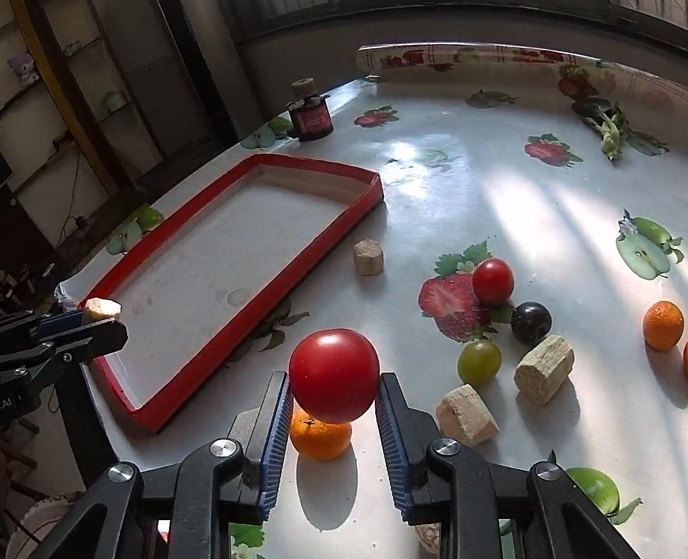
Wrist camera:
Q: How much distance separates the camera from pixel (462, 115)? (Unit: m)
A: Approx. 0.449 meters
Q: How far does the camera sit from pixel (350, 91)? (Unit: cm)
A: Approx. 60.6 centimeters
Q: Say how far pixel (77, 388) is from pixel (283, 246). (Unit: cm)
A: Approx. 25.3 centimeters
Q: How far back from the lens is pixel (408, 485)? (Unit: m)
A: Approx. 0.070 meters
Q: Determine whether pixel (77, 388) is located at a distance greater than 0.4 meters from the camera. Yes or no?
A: No
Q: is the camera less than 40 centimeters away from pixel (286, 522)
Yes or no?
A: Yes
